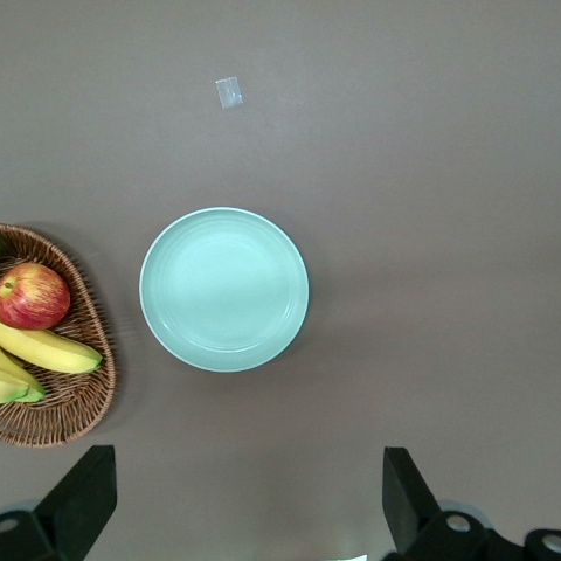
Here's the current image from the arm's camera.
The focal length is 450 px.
Suppose the image is cut down the middle and the two halves trade places. Would the red-yellow apple then sit in the right-hand half?

yes

Suppose a half-photo thumbnail must include the red-yellow apple. Which half, left or right, should it show?

left

